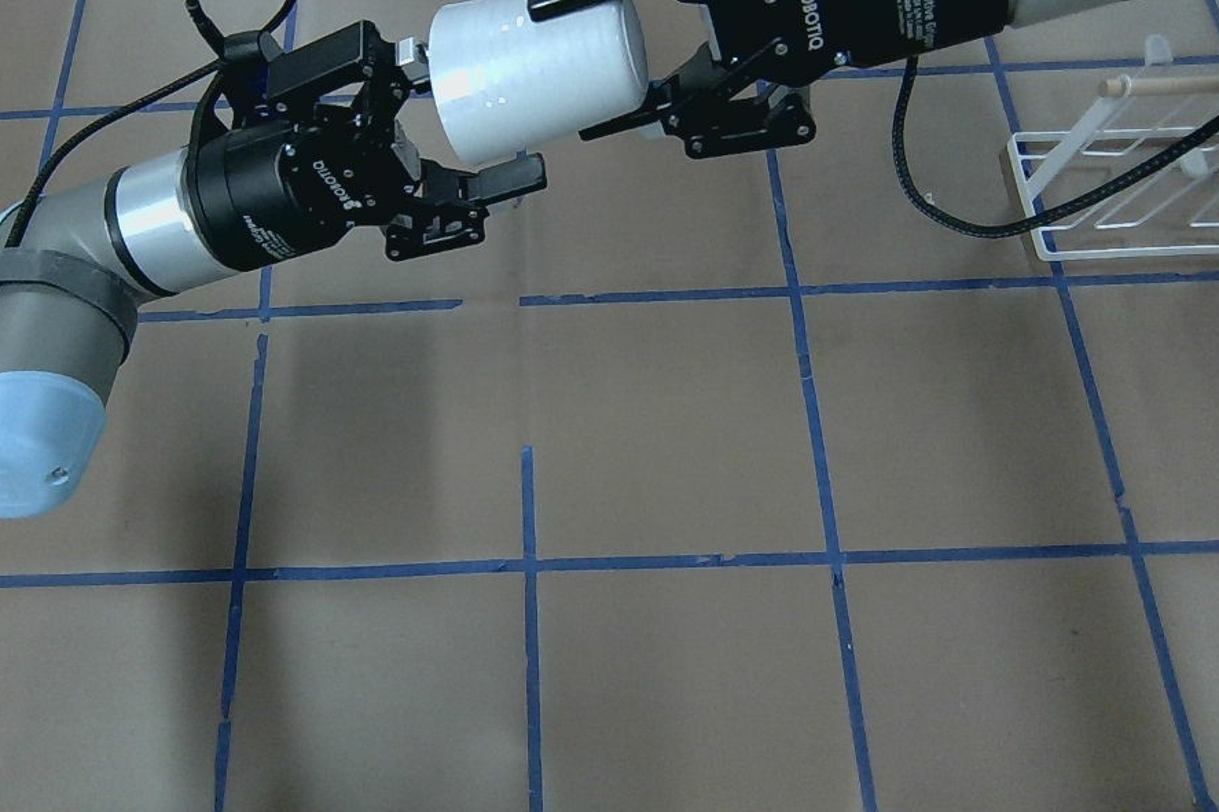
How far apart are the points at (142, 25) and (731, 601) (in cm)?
84.1
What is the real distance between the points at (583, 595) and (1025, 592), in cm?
34.9
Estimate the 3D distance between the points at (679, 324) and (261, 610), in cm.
43.2
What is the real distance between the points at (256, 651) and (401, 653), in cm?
11.7
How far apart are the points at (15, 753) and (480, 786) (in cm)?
36.3
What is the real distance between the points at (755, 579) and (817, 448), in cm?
12.5
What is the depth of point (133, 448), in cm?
84.4
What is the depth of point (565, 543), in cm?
79.1
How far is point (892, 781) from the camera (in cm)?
71.0
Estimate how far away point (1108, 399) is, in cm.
81.9
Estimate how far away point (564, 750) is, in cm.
72.3
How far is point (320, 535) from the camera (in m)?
0.804
